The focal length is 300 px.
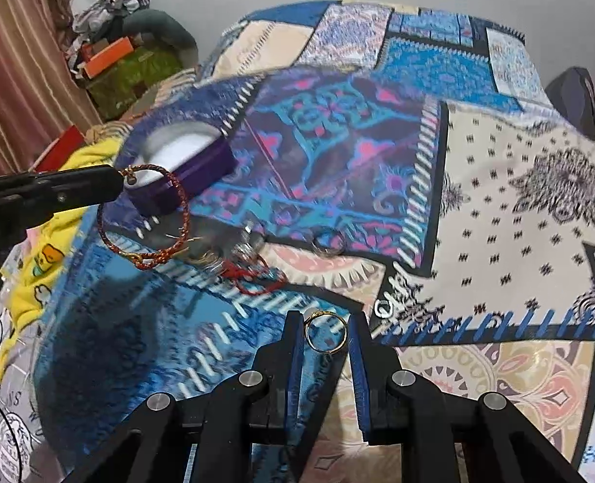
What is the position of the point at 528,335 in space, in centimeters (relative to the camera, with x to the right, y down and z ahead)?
(9.8, 4.0, 9.4)

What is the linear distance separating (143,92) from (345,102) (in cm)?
128.6

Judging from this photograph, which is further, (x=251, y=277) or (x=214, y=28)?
(x=214, y=28)

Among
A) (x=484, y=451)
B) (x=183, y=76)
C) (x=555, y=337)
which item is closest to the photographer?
(x=484, y=451)

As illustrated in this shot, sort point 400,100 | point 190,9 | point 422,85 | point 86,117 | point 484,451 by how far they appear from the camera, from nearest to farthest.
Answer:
point 484,451, point 400,100, point 422,85, point 190,9, point 86,117

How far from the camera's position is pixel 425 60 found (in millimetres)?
468

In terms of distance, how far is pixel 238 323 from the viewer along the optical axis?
0.162m

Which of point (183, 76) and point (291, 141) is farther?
point (183, 76)

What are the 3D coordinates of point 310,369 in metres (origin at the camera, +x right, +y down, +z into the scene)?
(0.006, 0.066, 0.144)

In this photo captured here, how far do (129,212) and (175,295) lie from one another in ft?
0.396

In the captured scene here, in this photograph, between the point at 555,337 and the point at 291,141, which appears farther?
the point at 291,141

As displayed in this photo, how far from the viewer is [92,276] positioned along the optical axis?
20.3 cm

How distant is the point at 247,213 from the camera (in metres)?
0.223

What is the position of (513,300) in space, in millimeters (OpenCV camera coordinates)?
(99, 27, 110)

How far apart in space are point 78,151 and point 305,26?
581 mm

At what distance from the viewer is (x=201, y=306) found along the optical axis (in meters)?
0.175

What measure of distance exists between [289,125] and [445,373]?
0.768ft

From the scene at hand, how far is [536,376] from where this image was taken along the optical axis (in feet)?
0.272

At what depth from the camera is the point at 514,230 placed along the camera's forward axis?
0.478 ft

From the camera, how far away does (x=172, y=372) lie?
14.2 centimetres

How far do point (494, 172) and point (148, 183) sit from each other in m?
0.273

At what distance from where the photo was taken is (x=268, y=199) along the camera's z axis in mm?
229

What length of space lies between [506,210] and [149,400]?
216 mm
